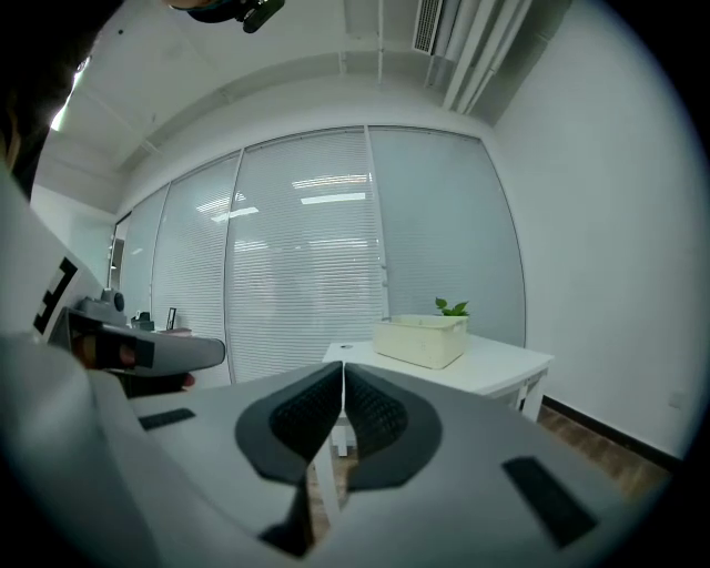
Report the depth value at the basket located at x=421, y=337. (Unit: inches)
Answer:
Approximately 20.5 inches
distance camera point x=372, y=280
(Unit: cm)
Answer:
Approximately 98.3 centimetres
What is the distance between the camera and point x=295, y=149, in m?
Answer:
Approximately 1.093 metres
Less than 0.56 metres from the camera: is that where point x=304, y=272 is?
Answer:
No
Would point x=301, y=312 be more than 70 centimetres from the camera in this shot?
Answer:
Yes
